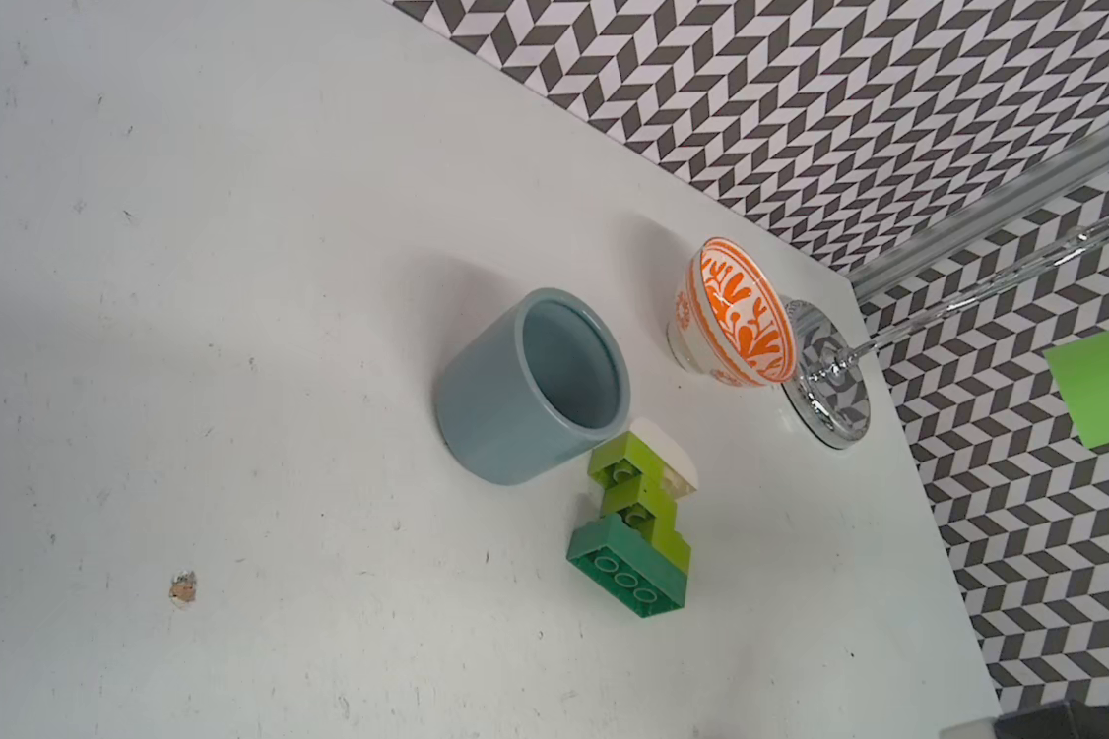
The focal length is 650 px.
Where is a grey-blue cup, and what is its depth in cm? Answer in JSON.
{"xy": [515, 395], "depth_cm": 30.6}
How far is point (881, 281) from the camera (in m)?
0.84
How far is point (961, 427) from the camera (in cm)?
78.1
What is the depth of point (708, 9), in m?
0.52
